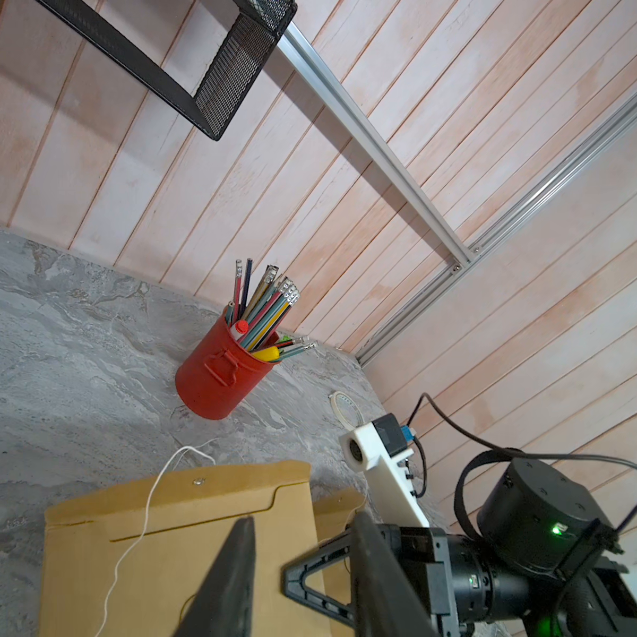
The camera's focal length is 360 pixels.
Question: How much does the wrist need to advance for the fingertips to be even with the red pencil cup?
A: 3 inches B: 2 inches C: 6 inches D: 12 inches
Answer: D

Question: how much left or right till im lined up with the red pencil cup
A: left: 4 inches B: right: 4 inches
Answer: A

